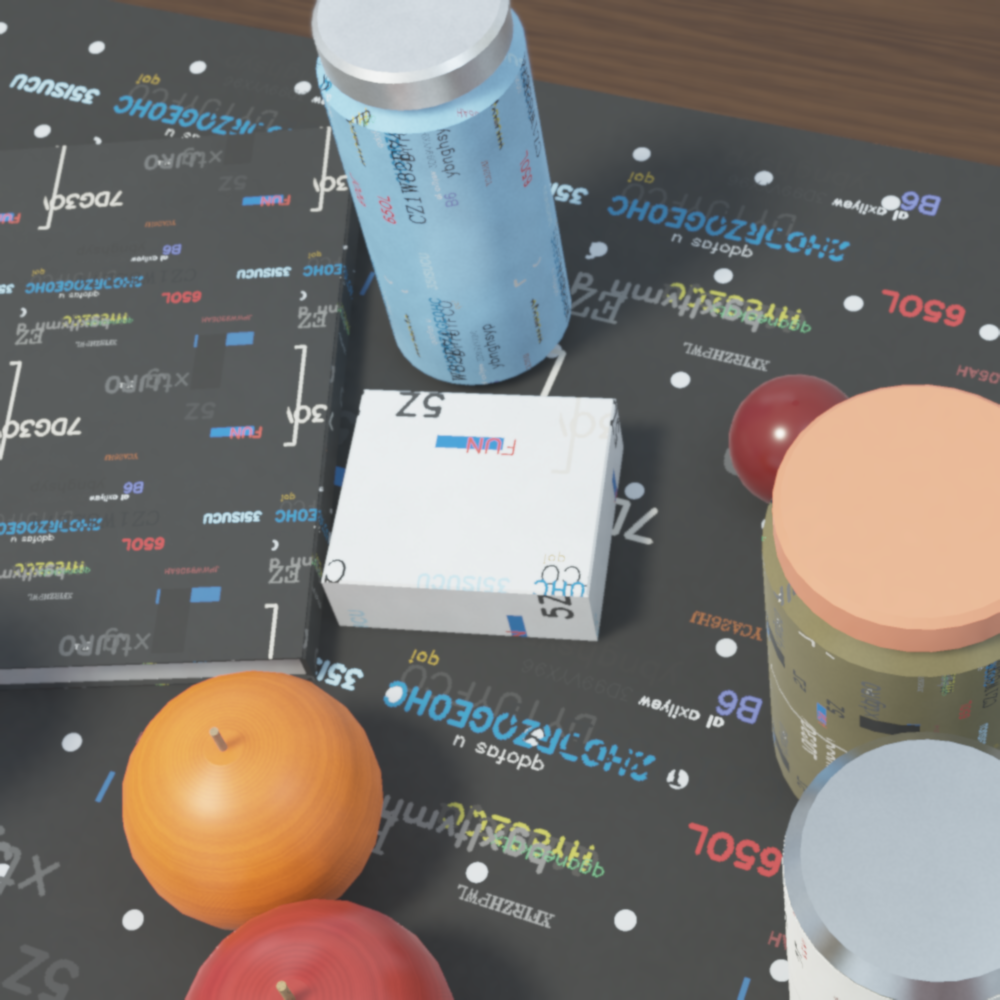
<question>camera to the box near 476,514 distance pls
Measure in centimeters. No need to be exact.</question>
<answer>The depth is 63cm.</answer>
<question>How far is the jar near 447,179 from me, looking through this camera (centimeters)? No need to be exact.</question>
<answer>It's about 60cm away.</answer>
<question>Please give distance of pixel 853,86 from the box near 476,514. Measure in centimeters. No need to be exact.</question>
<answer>Just about 121cm.</answer>
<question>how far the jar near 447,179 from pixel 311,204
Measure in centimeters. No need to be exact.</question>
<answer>Roughly 14cm in a straight line.</answer>
